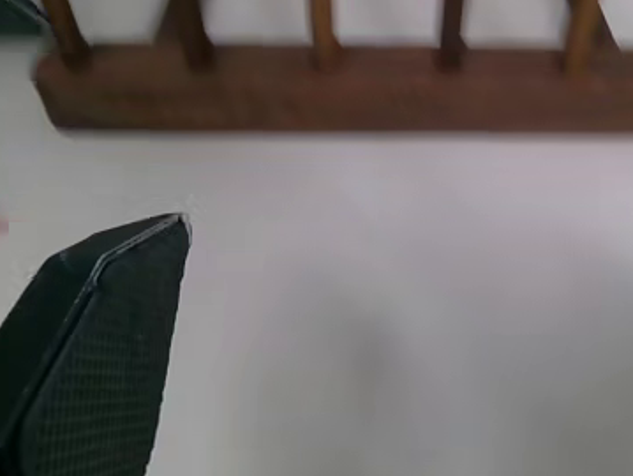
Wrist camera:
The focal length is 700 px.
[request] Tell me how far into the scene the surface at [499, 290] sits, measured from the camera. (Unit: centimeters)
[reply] ~17.2 centimeters
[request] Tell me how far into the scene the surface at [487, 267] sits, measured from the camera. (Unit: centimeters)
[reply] ~17.7 centimeters
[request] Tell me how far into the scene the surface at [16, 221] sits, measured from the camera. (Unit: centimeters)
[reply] ~20.4 centimeters
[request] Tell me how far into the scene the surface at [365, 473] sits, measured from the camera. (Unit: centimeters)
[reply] ~15.0 centimeters
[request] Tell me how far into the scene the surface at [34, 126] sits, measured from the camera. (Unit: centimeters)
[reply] ~22.8 centimeters
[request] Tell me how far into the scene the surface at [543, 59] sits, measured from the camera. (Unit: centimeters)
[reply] ~20.4 centimeters
